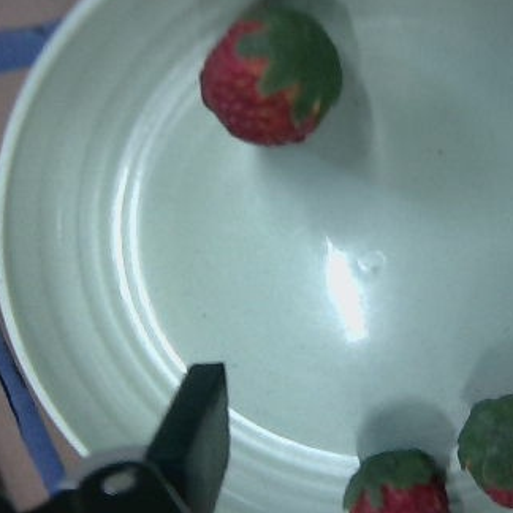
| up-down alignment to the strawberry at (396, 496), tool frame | down by 6 cm |
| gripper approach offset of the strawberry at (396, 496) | 5 cm |
